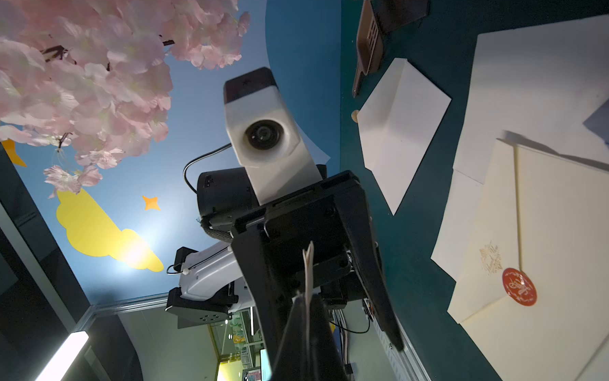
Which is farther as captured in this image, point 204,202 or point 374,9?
point 374,9

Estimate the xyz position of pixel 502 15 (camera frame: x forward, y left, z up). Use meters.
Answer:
(0.194, -0.172, 0.142)

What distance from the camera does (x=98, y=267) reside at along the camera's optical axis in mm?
842

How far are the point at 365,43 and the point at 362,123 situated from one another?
0.14 meters

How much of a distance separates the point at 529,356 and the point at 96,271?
116.4 centimetres

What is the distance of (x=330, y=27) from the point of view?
1.978ft

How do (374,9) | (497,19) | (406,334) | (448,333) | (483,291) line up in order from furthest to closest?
(406,334) → (374,9) → (448,333) → (483,291) → (497,19)

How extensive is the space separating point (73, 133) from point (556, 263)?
45.9 cm

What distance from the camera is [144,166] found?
27.78 inches

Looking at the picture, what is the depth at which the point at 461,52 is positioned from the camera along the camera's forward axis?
0.24m

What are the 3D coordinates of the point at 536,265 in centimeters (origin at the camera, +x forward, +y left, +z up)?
(19.5, -19.4, -5.8)

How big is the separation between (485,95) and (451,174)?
8.8cm

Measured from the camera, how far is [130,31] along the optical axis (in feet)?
0.56

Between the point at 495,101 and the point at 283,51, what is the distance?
547 millimetres

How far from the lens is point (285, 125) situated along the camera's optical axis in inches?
5.32

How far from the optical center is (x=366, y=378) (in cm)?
69.7

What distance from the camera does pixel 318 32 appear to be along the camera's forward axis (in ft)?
1.99

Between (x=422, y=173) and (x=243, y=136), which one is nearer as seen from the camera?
(x=243, y=136)

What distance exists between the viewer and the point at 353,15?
509mm

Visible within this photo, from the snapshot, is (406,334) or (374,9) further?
(406,334)

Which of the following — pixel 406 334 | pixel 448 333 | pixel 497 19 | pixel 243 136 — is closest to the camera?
pixel 243 136

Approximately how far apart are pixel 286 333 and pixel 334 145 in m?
0.71

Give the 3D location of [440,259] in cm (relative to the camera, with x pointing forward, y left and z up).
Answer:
(31.3, -18.3, -8.6)
